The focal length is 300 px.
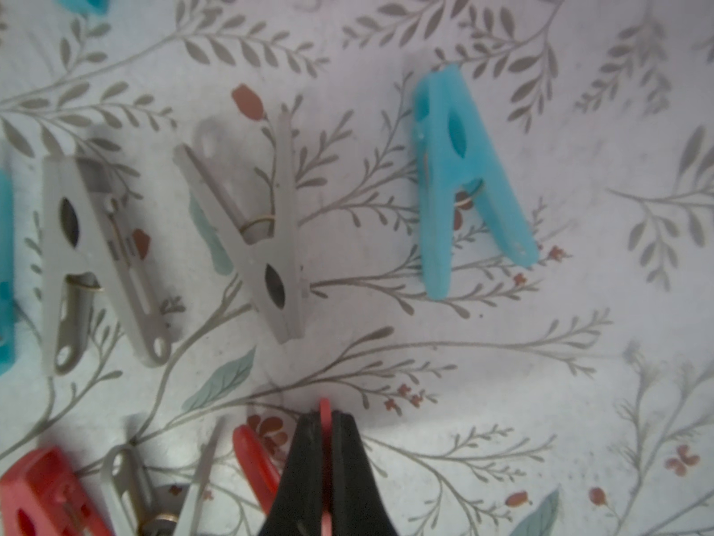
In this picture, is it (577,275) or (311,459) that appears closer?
(311,459)

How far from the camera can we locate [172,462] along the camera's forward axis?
9.5cm

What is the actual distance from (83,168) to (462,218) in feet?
0.342

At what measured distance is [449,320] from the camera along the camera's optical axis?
0.331 feet

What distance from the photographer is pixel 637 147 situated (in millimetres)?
100

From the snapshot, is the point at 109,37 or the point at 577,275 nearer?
the point at 109,37

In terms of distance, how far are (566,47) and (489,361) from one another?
0.090 meters

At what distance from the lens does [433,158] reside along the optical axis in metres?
0.079

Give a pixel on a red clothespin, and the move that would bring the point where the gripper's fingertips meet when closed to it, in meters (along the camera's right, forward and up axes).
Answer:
(253, 457), offset (-0.021, -0.009, -0.003)

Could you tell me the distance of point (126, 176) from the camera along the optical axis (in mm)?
78

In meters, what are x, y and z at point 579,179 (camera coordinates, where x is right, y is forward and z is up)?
(0.067, 0.099, 0.025)

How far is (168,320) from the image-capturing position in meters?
0.087

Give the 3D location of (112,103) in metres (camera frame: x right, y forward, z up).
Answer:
(-0.067, 0.074, 0.042)

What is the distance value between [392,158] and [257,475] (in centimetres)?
9.4

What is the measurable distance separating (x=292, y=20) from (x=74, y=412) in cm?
12.8

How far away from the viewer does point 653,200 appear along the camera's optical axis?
0.342 feet

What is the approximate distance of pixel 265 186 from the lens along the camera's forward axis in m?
0.084
